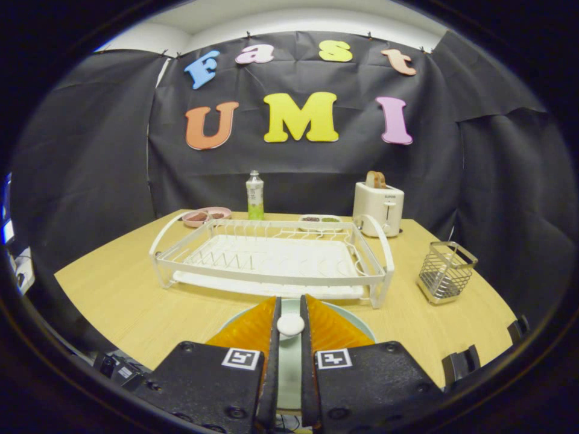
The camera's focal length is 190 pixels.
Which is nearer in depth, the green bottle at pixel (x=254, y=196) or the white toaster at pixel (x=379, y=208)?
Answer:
The white toaster.
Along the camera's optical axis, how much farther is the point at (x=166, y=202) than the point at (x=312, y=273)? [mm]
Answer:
About 565 millimetres.
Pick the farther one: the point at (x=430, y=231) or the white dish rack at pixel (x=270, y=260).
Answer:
The point at (x=430, y=231).
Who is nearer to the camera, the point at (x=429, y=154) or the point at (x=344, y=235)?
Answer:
The point at (x=344, y=235).
